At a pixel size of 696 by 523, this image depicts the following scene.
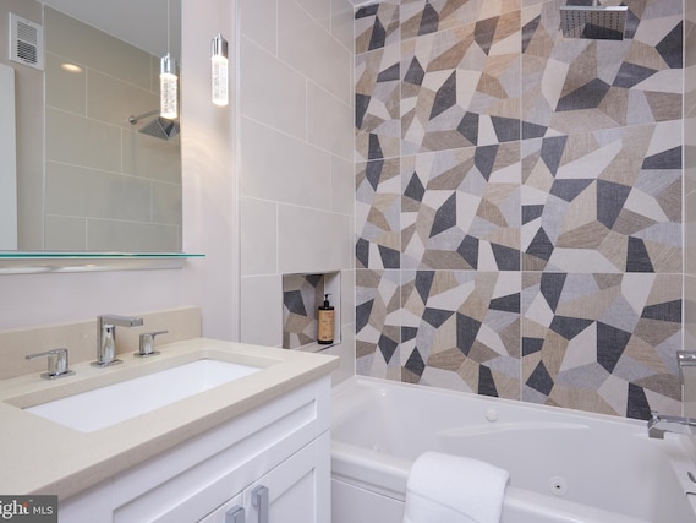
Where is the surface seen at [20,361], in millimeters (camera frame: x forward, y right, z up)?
(902, -728, -223)

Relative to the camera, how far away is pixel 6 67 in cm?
88

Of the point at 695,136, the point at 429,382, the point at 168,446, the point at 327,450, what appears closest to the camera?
the point at 168,446

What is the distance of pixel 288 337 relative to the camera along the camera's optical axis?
6.03ft

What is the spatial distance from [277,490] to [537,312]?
1.36 metres

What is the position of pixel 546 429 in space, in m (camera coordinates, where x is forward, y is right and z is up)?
(1.65, 0.86, -0.72)

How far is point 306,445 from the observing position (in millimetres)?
953

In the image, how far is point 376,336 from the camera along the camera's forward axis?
6.95 ft

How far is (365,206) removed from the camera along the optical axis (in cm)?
216

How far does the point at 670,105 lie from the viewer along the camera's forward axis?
1505 mm

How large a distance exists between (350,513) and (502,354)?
3.17ft

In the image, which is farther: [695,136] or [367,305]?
[367,305]

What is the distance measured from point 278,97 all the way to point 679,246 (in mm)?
1728

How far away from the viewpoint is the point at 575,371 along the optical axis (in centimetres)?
167

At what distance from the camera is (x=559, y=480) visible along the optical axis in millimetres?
1572

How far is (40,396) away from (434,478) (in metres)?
0.98

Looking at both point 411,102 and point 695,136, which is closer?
point 695,136

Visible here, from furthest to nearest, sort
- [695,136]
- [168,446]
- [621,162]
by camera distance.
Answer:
[621,162], [695,136], [168,446]

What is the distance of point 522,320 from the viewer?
1.76m

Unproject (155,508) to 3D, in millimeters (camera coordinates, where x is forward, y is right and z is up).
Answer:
(618, -296, -382)

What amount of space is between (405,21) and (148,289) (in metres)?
1.82

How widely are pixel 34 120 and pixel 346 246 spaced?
1.40 meters

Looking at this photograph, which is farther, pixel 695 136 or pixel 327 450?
pixel 695 136
